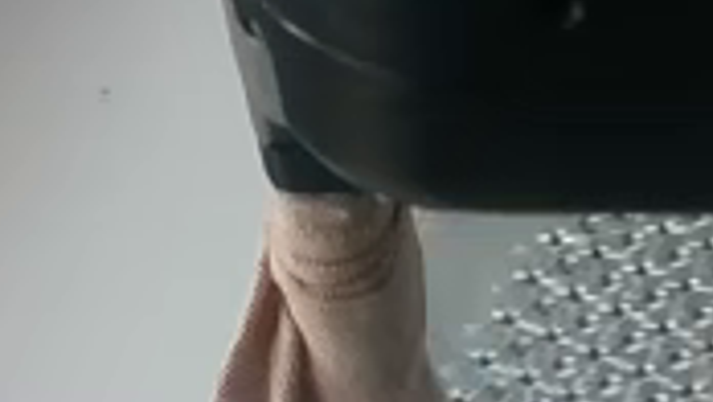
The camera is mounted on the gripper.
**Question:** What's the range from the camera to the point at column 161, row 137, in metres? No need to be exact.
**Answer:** 1.52 metres

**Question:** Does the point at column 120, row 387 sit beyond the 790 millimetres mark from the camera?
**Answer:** Yes

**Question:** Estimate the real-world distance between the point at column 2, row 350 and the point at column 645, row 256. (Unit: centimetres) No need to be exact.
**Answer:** 109 centimetres

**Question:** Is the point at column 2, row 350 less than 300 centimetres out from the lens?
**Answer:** Yes

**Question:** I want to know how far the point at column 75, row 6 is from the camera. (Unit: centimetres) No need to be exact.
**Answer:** 166 centimetres

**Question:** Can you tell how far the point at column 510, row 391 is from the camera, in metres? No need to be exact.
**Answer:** 0.47 metres

